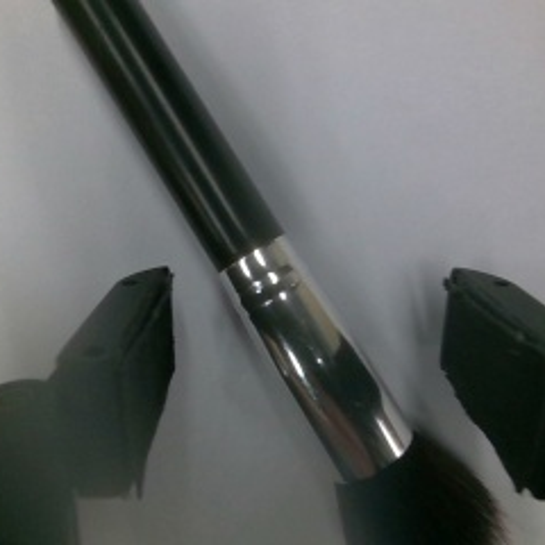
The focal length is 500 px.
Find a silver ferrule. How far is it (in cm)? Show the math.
Pixel: (341, 393)
Opposite edges: (250, 254), (385, 465)
Span in the image = √((385 - 250)² + (465 - 254)²) = 250 px
Real span ≈ 5.1 cm
Depth = focal length × real span / span in the image = 500 × 5.1 / 250 = 10.2 cm
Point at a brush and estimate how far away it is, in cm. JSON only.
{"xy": [414, 500], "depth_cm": 9.9}
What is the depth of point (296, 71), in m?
0.114
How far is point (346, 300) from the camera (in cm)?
11.8
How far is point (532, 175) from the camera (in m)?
0.111
